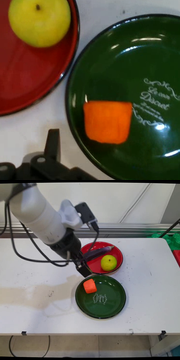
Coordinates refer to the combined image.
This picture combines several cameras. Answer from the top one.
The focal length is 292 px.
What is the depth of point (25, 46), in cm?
44.5
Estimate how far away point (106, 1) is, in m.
0.437
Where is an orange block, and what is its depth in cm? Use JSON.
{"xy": [108, 122], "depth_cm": 34.6}
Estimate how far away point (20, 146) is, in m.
0.418
